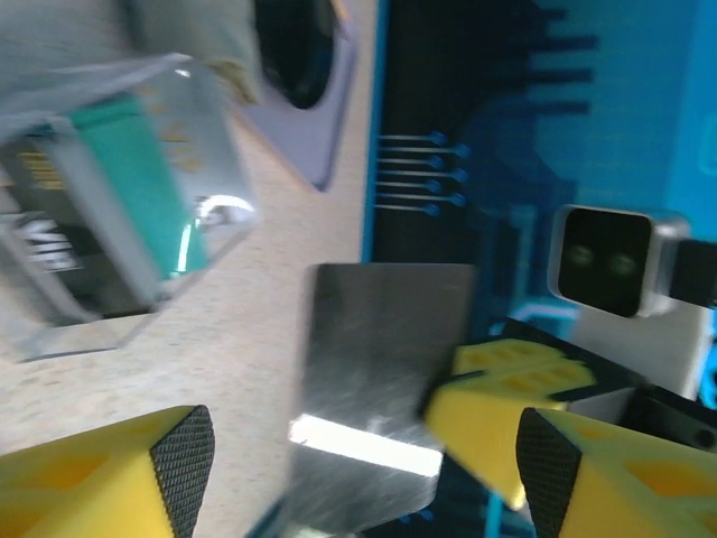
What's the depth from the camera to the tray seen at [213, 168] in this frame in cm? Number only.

22.9

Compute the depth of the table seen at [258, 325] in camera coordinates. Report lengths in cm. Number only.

40.9

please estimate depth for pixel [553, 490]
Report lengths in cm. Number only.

7.6

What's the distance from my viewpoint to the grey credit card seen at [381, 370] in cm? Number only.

12.6

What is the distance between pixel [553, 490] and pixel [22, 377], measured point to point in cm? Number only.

23.8

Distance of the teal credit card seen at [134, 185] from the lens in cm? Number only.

18.9

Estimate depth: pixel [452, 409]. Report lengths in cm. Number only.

13.3

